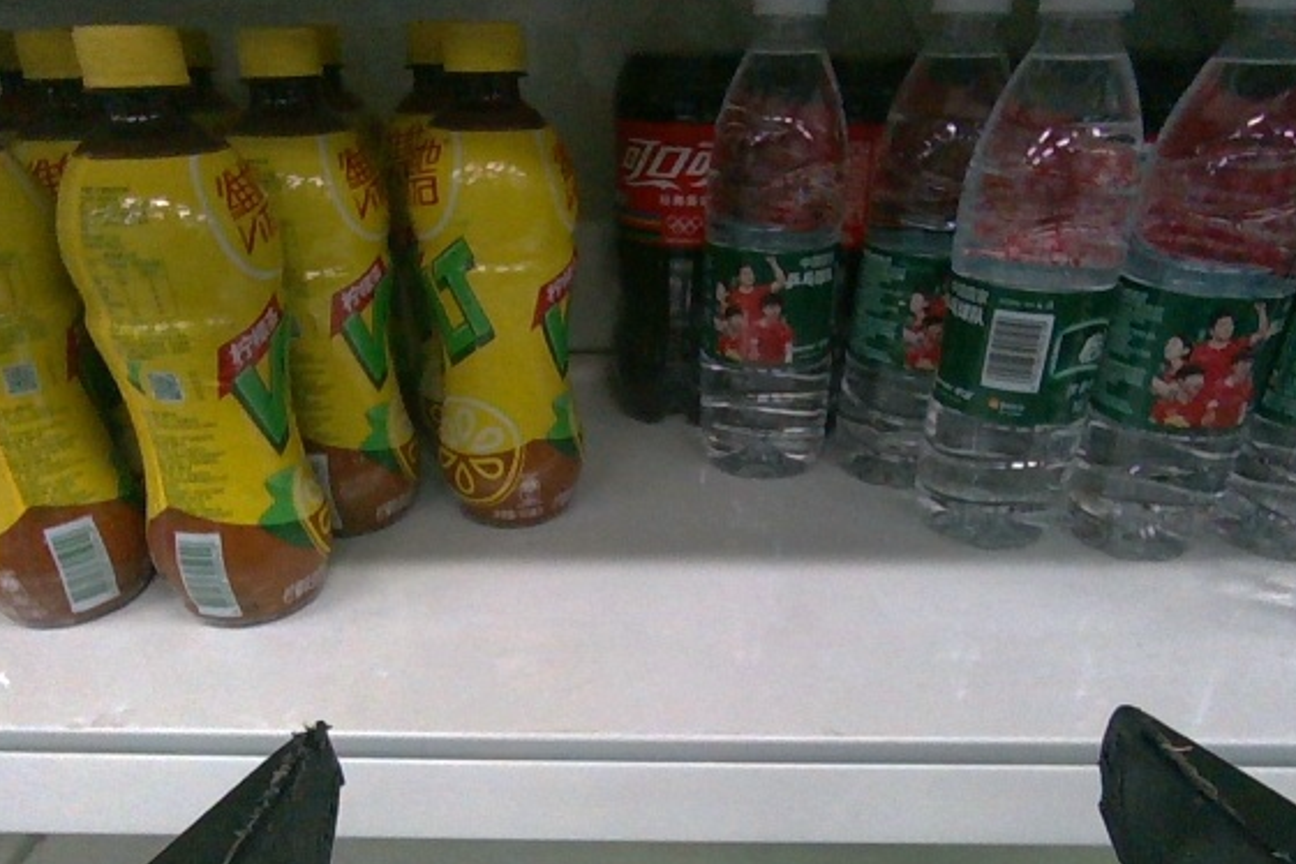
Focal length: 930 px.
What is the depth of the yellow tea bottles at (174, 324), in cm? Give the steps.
Physical size ≈ 5.9 cm
Opposite edges: (101, 346), (283, 293)
Size in pixels = √((283 − 101)² + (346 − 293)²) = 190 px
Distance = focal length × physical size / size in pixels = 930 × 5.9 / 190 = 28.9 cm
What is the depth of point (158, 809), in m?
0.31
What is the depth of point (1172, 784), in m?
0.09
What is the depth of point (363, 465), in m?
0.40
